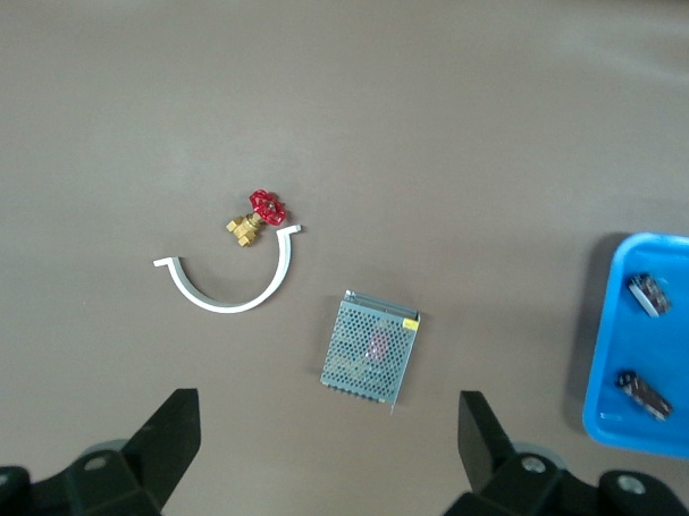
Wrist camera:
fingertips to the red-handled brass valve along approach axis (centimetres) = 38
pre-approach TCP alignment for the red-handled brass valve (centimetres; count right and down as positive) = [-10, -8]
